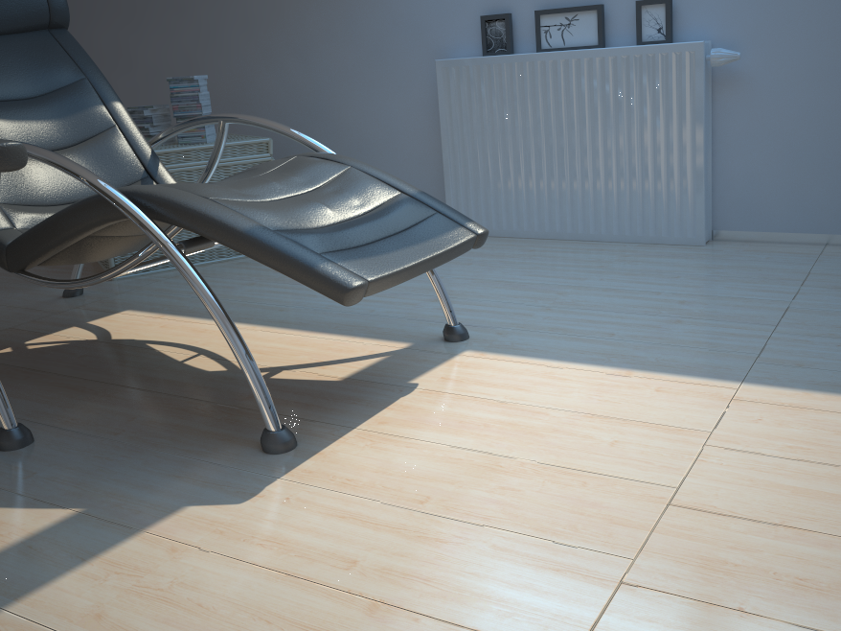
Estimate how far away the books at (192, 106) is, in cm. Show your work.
Endpoints: (186, 76), (196, 145)
Real span ~ 30.7 cm
Apparent span = sqrt((196 - 186)**2 + (145 - 76)**2) = 70 px
Focal length ~ 850 px
Distance = focal length * real span / apparent span = 850 * 30.7 / 70 = 372.8 cm
